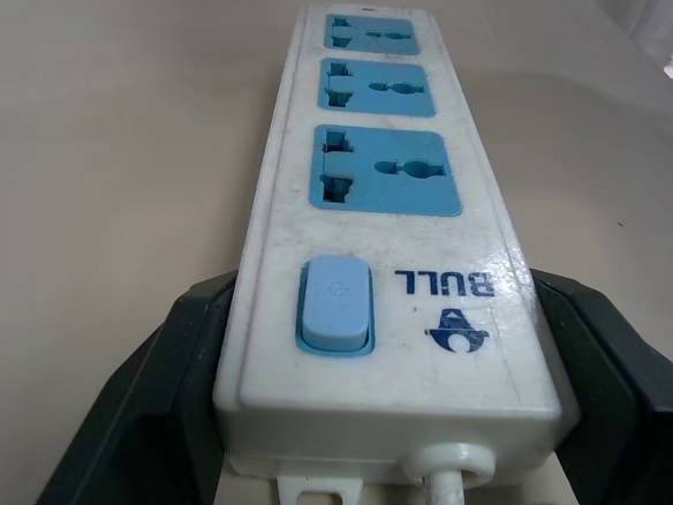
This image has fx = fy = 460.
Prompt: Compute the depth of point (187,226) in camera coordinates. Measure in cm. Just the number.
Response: 14

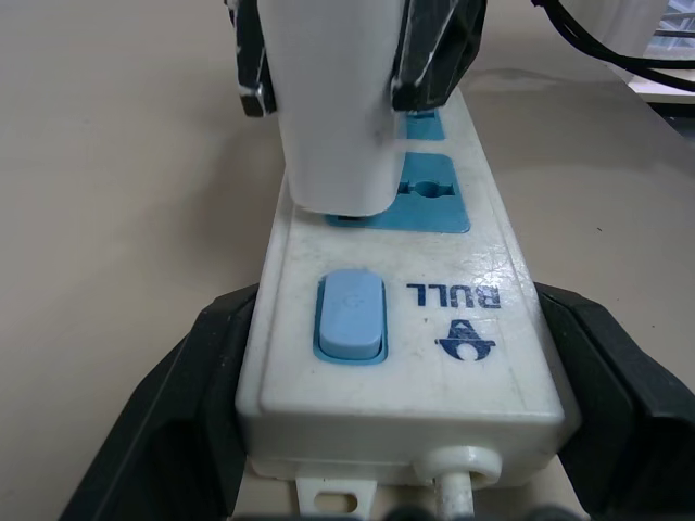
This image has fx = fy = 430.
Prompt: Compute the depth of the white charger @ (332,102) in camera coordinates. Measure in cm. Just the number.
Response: 7

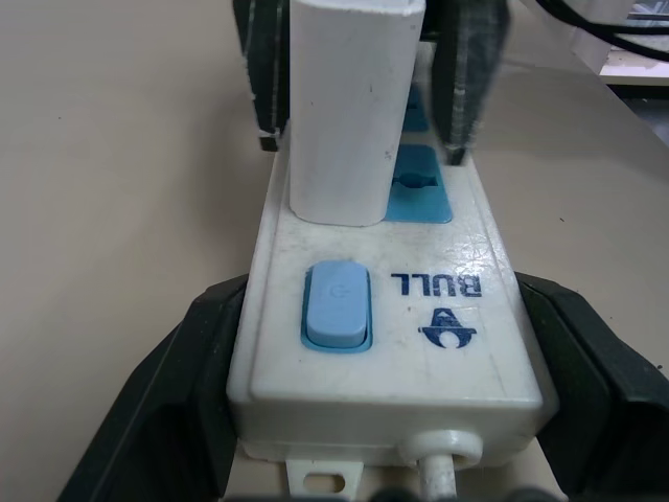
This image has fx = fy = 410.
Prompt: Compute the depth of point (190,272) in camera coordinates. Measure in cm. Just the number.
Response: 13

